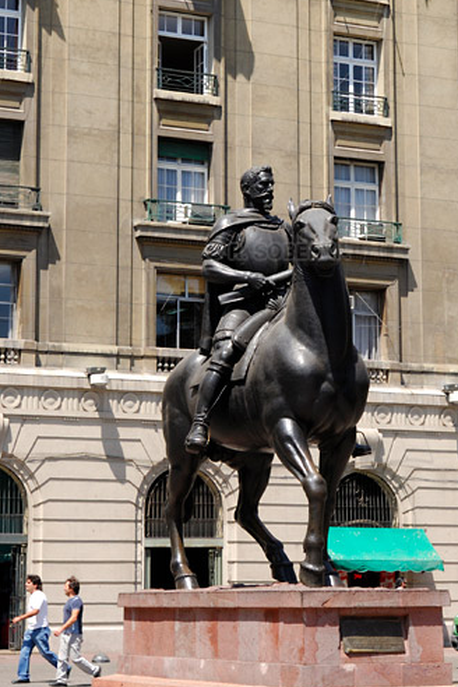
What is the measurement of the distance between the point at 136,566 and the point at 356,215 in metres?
10.9

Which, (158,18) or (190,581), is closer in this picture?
(190,581)

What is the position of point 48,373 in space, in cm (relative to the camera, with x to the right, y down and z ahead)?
(-414, 68, 3703)

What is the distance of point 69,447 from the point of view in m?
37.3

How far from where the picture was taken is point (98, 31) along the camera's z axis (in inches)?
1530

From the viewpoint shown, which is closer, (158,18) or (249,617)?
(249,617)

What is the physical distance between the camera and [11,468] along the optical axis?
121 ft

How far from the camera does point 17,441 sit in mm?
36706

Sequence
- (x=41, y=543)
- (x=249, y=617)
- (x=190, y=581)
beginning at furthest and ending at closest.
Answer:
1. (x=41, y=543)
2. (x=190, y=581)
3. (x=249, y=617)

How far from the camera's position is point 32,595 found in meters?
27.3

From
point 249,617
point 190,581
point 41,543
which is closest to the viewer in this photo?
point 249,617

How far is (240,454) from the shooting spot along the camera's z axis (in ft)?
53.6

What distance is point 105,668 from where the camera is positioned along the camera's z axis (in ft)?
107

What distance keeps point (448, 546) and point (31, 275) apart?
12820mm

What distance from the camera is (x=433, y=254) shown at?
42041 mm

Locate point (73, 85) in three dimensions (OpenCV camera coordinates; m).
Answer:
(-3.75, -6.19, 38.39)

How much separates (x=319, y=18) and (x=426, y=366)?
952 cm

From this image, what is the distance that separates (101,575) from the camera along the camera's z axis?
37.1 m

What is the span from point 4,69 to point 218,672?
25707 mm

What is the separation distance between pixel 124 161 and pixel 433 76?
9.42m

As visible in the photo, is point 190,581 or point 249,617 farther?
point 190,581

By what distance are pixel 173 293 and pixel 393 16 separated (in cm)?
1017

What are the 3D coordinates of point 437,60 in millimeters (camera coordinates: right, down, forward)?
(5667, -7672, 43058)
